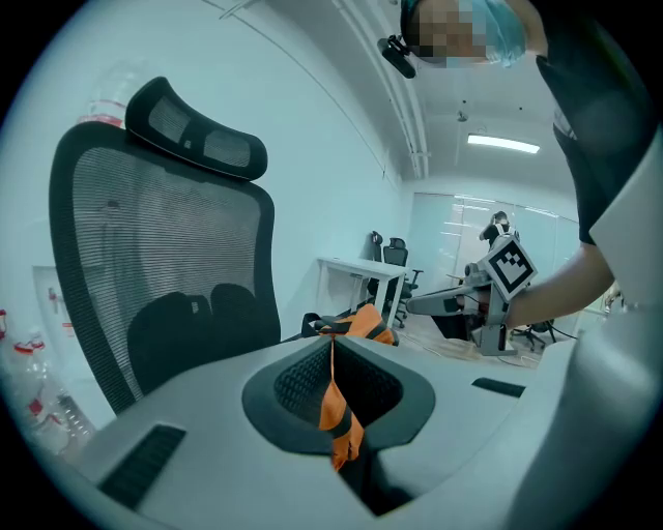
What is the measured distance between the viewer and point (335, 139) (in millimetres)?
1160

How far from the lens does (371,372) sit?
0.07 metres

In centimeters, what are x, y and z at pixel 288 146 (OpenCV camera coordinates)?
(-27.8, -73.2, 83.6)

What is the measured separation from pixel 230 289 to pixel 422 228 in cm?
356.9

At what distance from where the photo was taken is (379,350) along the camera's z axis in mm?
84

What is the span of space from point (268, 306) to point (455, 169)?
4.11 meters

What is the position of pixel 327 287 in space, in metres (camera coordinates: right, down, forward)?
(-0.045, 0.230, 1.429)

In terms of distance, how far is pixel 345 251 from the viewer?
1.63 metres

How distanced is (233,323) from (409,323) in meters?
2.45

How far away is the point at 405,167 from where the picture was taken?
10.067 feet

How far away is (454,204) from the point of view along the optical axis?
2677 mm

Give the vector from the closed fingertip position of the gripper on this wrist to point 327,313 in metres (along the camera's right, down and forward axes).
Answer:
(-0.057, 0.460, 1.425)

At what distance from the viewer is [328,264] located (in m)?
1.26

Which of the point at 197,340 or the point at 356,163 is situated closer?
the point at 197,340

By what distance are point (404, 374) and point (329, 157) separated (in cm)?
144.0

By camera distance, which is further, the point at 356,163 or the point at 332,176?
the point at 356,163

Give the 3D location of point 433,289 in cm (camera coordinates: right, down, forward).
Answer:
(214.8, 57.7, 298.5)

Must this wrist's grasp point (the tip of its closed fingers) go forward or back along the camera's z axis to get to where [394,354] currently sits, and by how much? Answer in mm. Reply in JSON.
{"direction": "back", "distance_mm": 32}

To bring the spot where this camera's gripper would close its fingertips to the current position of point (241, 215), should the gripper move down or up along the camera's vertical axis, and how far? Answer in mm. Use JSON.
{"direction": "up", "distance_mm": 182}

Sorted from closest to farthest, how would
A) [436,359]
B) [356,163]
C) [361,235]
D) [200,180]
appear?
[436,359] → [200,180] → [356,163] → [361,235]

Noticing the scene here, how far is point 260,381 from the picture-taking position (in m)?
0.06

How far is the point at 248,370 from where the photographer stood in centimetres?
6.3

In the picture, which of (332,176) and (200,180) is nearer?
(200,180)

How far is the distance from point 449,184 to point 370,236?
7.969ft

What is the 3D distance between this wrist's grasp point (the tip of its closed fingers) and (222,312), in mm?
310

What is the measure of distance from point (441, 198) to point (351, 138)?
2.57 metres

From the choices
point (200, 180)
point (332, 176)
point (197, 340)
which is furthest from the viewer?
point (332, 176)
